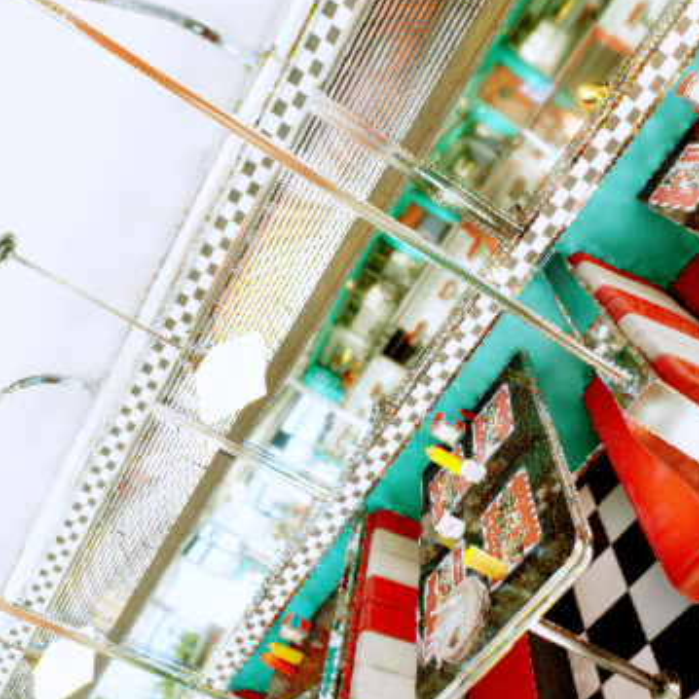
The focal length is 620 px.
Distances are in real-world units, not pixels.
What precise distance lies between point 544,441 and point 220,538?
2.58m

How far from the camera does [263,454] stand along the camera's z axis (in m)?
3.97

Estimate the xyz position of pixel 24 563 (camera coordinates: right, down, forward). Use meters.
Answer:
(-2.10, 1.42, 4.35)

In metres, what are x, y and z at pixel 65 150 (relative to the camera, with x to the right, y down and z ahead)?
(-1.06, -0.75, 2.59)

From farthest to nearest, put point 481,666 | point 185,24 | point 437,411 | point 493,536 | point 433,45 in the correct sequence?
point 437,411 > point 433,45 > point 185,24 > point 493,536 > point 481,666

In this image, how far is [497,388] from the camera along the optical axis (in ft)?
11.2

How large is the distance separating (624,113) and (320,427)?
241 cm

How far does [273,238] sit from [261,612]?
2.66 meters

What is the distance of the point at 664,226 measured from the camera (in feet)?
10.2

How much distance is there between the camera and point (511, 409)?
3.07m

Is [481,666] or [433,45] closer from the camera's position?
[481,666]

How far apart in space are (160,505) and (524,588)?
112 inches

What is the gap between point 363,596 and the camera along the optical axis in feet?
11.0

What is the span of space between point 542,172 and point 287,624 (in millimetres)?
3280

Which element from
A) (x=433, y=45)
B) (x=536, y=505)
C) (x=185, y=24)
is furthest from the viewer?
(x=433, y=45)

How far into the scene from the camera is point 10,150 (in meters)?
2.25

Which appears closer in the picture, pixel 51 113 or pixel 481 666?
pixel 481 666

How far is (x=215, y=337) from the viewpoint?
12.2ft

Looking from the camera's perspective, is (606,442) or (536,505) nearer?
(536,505)

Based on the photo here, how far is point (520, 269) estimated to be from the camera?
3.30 metres

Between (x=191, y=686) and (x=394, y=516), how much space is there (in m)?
1.69

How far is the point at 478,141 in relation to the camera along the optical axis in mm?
3129

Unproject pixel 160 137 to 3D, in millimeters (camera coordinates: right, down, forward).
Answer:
(-857, -982, 3113)
